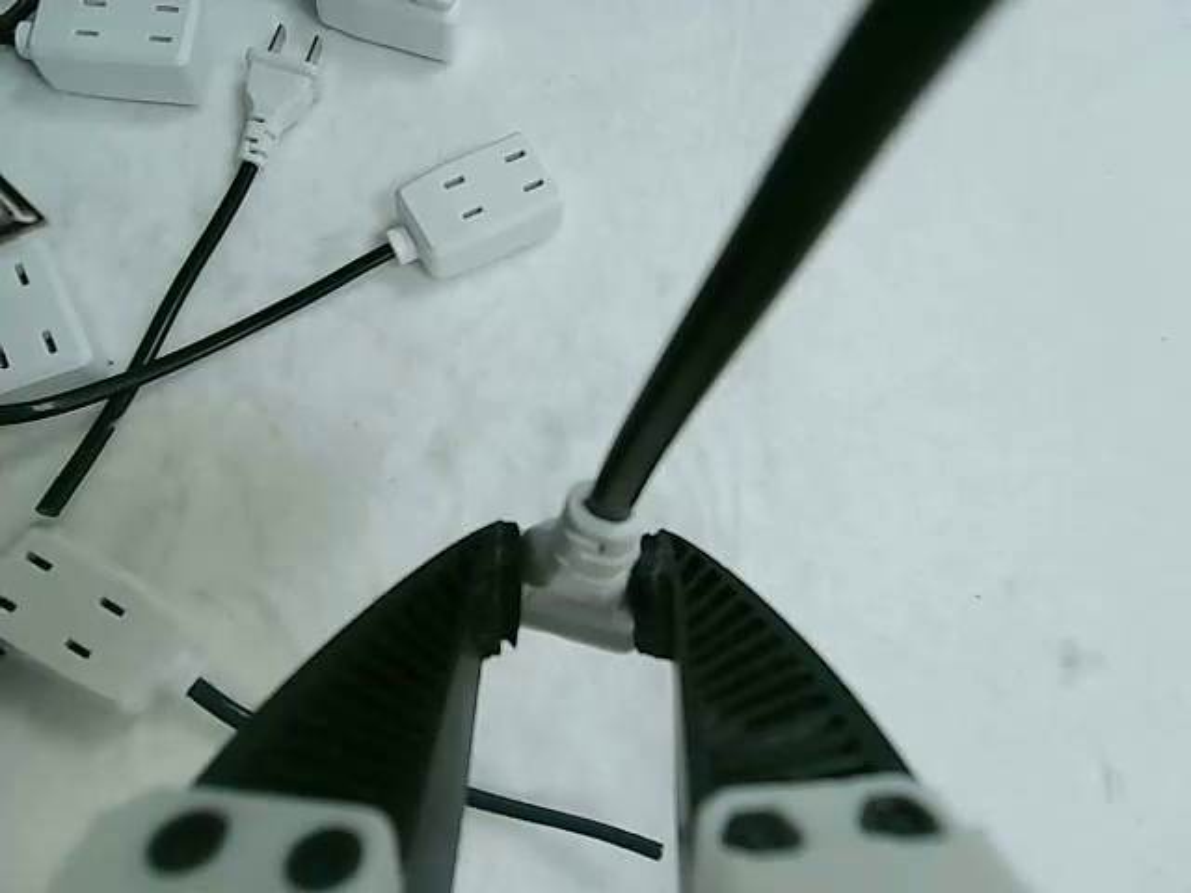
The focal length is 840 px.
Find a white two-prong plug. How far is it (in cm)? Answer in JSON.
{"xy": [581, 581], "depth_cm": 12.5}
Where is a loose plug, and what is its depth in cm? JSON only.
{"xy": [280, 84], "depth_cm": 27.2}
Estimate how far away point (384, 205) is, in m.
0.278
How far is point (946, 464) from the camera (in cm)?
27.8
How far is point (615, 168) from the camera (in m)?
0.296
